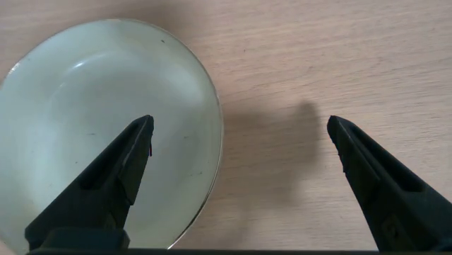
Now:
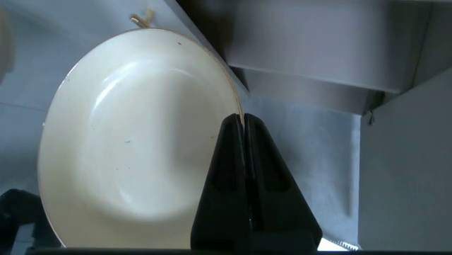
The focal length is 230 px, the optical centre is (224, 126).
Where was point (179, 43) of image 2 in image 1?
moved
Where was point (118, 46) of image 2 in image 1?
moved
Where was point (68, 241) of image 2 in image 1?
out of view
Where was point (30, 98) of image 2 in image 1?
out of view
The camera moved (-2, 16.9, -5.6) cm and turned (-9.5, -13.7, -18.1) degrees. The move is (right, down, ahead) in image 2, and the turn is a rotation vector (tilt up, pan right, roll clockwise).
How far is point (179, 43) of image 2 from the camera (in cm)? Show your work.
Match in image 1: it moved, so can't triangulate
Depth by eye ≈ 14.8 cm
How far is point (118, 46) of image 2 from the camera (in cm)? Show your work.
Match in image 1: it moved, so can't triangulate
Depth by eye ≈ 16.1 cm
